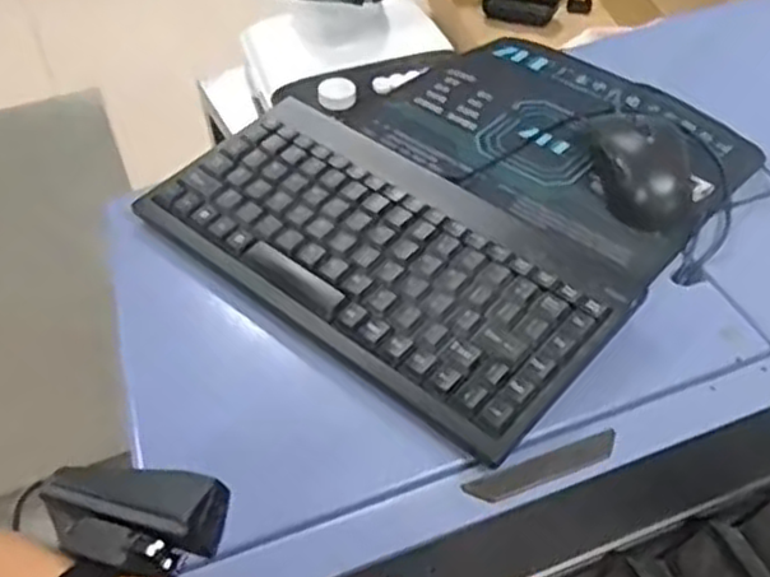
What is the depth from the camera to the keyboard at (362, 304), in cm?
53.8
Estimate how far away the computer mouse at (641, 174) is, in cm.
59.7
